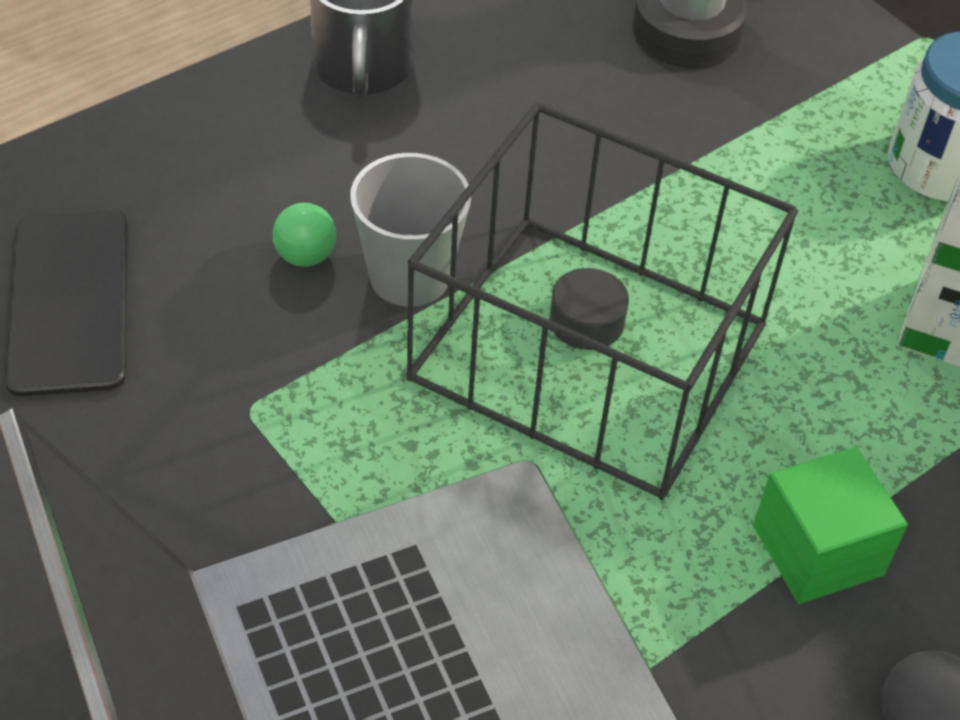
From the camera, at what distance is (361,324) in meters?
1.065

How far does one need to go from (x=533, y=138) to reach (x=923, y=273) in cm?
27.1

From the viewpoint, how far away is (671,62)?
4.060 feet

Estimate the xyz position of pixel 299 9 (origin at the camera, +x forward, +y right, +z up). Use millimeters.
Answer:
(2635, -298, 578)

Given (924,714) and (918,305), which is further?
(918,305)

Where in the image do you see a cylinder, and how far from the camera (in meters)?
[590, 305], 1.047 meters

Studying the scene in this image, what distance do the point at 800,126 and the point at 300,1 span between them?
1596 millimetres

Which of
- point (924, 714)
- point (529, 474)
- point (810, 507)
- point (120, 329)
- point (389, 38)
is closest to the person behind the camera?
point (924, 714)

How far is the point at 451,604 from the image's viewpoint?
92.0cm

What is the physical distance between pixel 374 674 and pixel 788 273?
0.423 metres

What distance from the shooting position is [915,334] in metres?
1.058

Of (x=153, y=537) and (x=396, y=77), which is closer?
(x=153, y=537)

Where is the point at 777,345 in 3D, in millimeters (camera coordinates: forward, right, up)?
(1069, 199, 10)

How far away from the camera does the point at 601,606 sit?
0.924 m

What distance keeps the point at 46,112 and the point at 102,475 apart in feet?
5.255

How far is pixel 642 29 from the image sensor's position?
123.8 cm

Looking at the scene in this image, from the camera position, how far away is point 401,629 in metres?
0.907

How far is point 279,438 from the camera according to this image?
1.003m

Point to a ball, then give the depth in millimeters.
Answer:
[304,234], 1063 millimeters
